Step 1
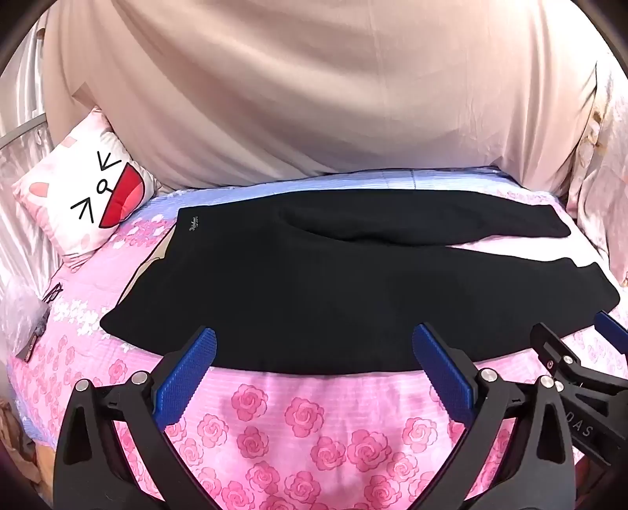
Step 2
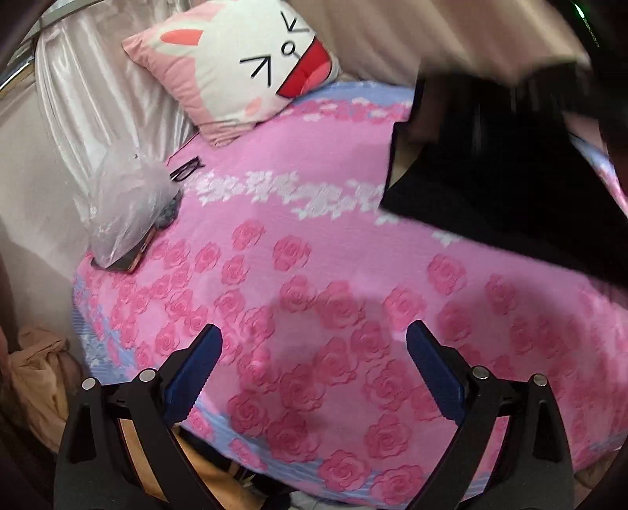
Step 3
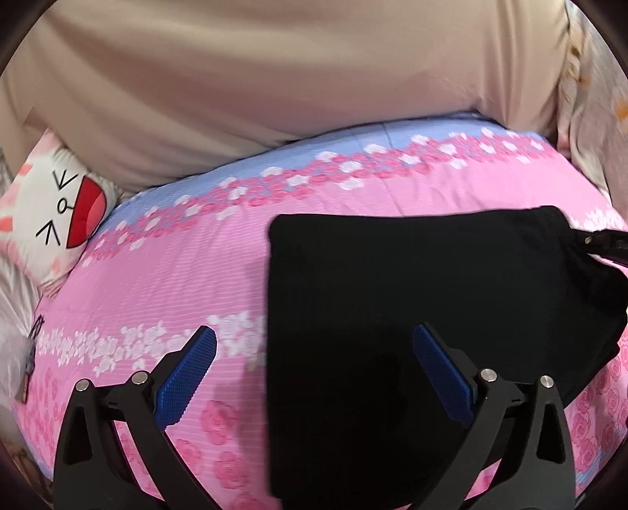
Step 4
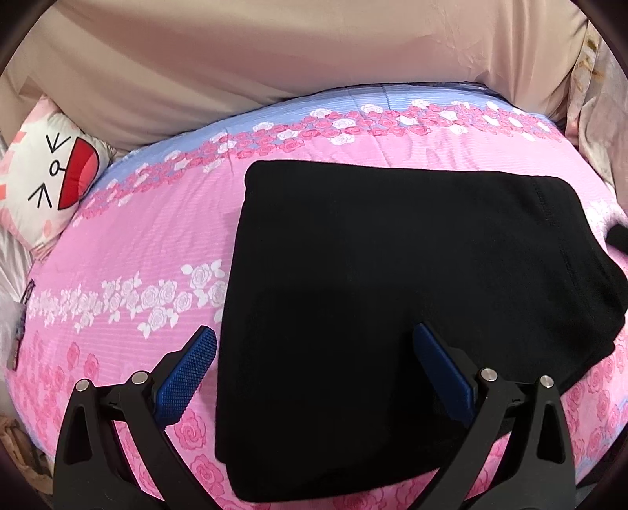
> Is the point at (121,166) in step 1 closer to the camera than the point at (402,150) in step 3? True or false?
False.
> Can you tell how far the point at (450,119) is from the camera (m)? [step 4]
About 0.311 m.
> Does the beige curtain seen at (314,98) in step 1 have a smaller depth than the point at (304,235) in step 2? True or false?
False.
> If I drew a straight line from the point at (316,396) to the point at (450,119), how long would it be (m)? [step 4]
About 0.429 m.
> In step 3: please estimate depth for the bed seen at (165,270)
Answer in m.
About 0.282 m.
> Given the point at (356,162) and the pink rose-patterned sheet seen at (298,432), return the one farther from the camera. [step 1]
The point at (356,162).
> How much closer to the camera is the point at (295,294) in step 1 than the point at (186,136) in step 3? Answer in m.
0.113 m.
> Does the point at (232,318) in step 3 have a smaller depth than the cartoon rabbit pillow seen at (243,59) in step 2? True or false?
True.
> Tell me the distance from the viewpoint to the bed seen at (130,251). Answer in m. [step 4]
About 0.239 m.
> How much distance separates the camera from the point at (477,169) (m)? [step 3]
About 0.308 m.
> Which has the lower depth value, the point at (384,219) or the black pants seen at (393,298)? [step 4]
The black pants seen at (393,298).
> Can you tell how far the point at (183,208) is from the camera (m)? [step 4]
About 0.266 m.
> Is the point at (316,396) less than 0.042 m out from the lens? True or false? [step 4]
False.
